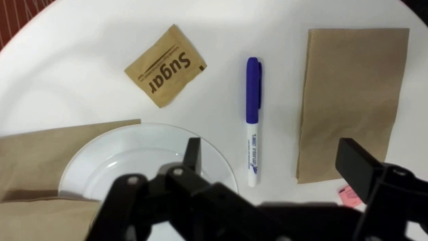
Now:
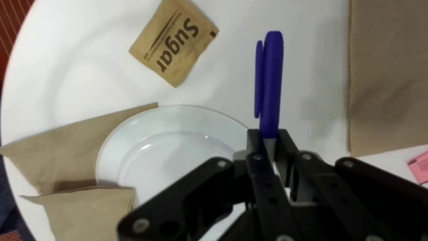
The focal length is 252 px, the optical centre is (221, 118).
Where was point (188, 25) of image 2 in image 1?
[182, 57]
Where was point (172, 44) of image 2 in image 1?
[165, 70]
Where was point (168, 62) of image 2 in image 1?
[159, 85]
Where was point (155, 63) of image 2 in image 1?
[147, 84]
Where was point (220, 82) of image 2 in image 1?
[200, 109]
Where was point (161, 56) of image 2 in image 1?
[154, 79]
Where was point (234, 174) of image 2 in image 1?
on the gripper
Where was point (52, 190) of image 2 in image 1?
[2, 199]
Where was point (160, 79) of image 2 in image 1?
[148, 99]
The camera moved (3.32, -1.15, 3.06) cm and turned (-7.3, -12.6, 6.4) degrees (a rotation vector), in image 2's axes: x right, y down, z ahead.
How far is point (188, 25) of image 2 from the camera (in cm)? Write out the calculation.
Match in image 1: (182, 57)
Lens distortion: small
Corrected for the turn = (182, 57) rotated by (7.3, 12.6, -6.4) degrees = (229, 25)
Shift in x = 229 − 188 = 41 px
Pixels from centre = 229 − 221 = 8 px
Depth = (focal length × move right − pixels from centre × move ahead) ÷ shift = (252 × 3.32 − 8 × 3.06) ÷ 41 = (836.64 − 24.48) ÷ 41 = 812.16 ÷ 41 = 19.8 cm
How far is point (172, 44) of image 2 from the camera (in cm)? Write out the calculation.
Match in image 1: (165, 70)
Lens distortion: small
Corrected for the turn = (165, 70) rotated by (7.3, 12.6, -6.4) degrees = (214, 41)
Shift in x = 214 − 172 = 42 px
Pixels from centre = 214 − 221 = -7 px
Depth = (focal length × move right − pixels from centre × move ahead) ÷ shift = (252 × 3.32 − (-7) × 3.06) ÷ 42 = (836.64 − (-21.42)) ÷ 42 = 858.06 ÷ 42 = 20.4 cm
